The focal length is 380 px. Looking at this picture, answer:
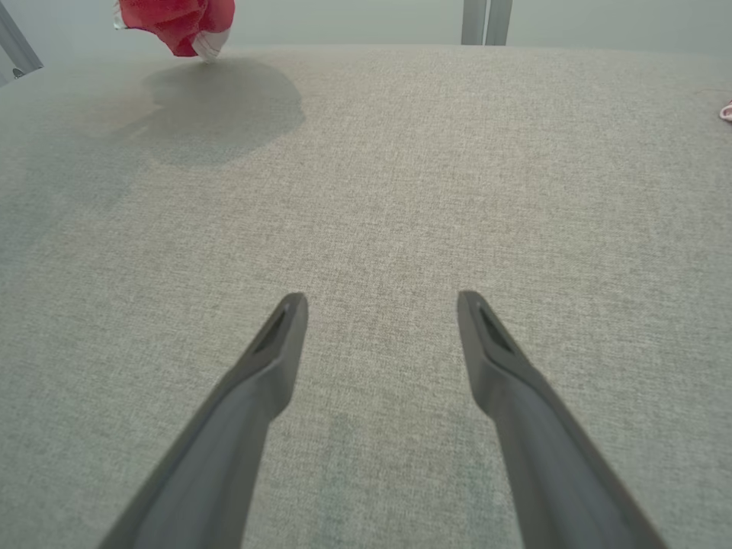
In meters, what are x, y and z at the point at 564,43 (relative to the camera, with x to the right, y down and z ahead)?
(0.319, -0.372, 0.592)

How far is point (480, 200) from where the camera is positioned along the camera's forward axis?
0.210m

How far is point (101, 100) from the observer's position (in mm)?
346

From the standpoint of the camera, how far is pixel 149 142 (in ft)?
0.931

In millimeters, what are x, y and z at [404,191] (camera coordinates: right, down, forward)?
(22, -48, 220)

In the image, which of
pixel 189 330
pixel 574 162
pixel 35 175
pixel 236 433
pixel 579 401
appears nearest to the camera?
pixel 236 433

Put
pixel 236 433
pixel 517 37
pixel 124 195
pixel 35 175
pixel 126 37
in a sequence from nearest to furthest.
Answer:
pixel 236 433 < pixel 124 195 < pixel 35 175 < pixel 517 37 < pixel 126 37

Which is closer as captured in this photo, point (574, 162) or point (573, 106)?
point (574, 162)

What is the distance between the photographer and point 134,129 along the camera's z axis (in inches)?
11.84

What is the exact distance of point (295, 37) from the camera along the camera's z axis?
69.1 centimetres

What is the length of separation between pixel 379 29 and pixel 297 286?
0.634 m

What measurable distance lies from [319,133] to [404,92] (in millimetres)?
81

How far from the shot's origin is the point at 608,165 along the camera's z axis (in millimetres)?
218

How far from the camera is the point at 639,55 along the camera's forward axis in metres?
0.318

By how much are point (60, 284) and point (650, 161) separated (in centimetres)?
35.0

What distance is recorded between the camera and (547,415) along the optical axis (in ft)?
0.227

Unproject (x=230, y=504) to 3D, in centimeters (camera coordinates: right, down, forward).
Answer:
(-2.2, 3.8, 6.1)

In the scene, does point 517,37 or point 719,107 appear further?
point 517,37

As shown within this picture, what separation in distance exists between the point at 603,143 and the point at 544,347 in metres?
0.152

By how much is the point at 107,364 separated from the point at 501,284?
0.635 ft

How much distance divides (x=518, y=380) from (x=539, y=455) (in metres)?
0.015

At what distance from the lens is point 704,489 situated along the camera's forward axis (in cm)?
12.8

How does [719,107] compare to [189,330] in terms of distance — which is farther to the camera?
[719,107]
